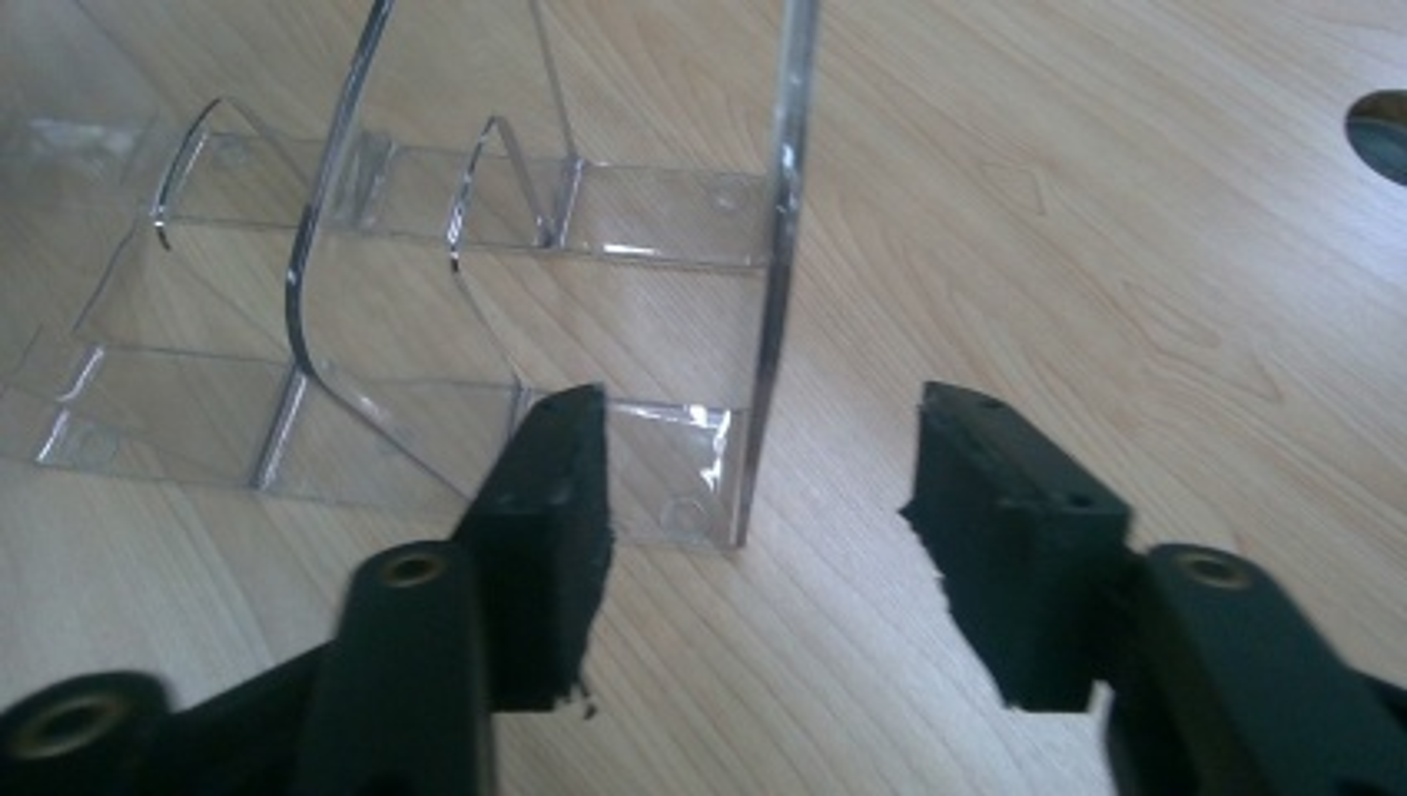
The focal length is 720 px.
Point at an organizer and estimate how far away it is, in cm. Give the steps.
Location: (373, 280)
Opposite edges: (113, 193), (787, 278)
Apparent span = √((787 - 113)² + (278 - 193)²) = 679 px
Physical span ≈ 26.7 cm
Depth = focal length · physical span / apparent span = 720 · 26.7 / 679 = 28.3 cm
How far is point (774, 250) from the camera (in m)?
0.260
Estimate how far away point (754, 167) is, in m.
0.278
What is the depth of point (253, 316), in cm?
25.9
